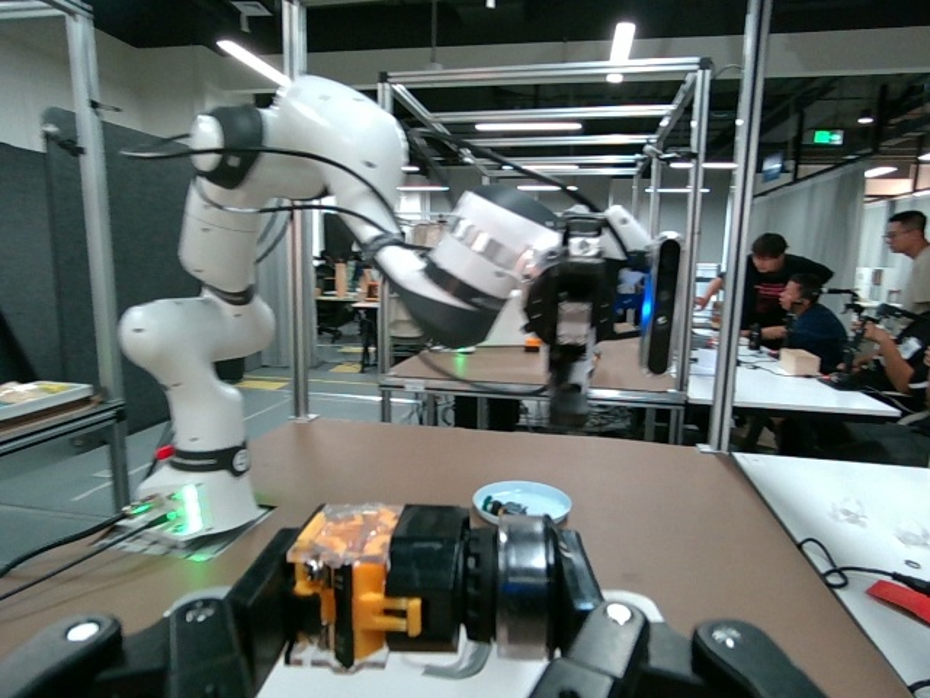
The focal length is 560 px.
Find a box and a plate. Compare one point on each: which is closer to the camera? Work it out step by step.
Box: pixel (795, 362), depth ≈ 266.1 cm
Plate: pixel (541, 498), depth ≈ 108.8 cm
Comparison: 108.8 < 266.1
Closer: plate
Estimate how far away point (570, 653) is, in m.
0.10
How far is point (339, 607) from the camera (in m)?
0.13
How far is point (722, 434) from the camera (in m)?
1.45
